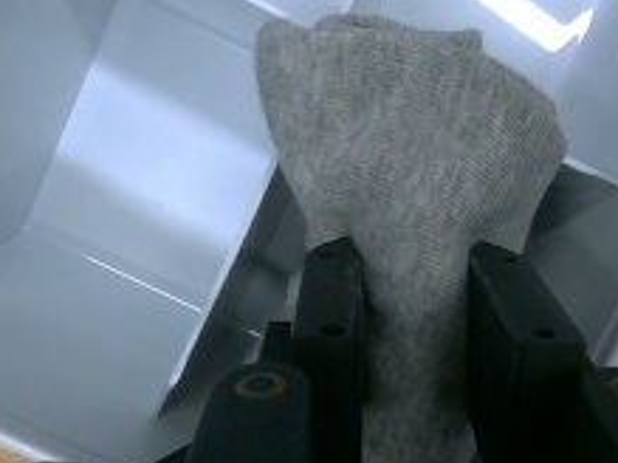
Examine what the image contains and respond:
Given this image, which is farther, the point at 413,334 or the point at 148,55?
the point at 148,55

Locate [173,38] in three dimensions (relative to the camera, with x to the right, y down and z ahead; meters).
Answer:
(-0.035, -0.050, 0.165)

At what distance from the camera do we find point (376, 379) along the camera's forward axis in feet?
0.301

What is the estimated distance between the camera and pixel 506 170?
8.6cm

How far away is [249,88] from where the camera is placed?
0.165m

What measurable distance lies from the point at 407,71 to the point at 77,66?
0.108 m

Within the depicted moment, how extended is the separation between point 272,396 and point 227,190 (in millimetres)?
107

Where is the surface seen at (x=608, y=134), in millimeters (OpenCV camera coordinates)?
(63, -21, 126)

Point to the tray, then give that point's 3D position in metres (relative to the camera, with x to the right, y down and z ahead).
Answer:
(49,145), at (-0.066, -0.022, 0.165)

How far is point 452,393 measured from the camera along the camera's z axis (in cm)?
9.0

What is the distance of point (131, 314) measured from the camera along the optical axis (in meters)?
0.152

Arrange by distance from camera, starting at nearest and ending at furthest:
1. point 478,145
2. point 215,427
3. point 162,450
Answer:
point 215,427, point 478,145, point 162,450

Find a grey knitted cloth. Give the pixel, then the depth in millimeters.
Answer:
(404, 117), 83 millimeters

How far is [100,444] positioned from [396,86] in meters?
0.073

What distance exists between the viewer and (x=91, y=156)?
6.66 inches

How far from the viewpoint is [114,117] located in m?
0.168

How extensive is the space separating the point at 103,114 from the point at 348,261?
0.340ft

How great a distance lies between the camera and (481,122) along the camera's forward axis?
0.082m

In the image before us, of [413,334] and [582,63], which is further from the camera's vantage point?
[582,63]
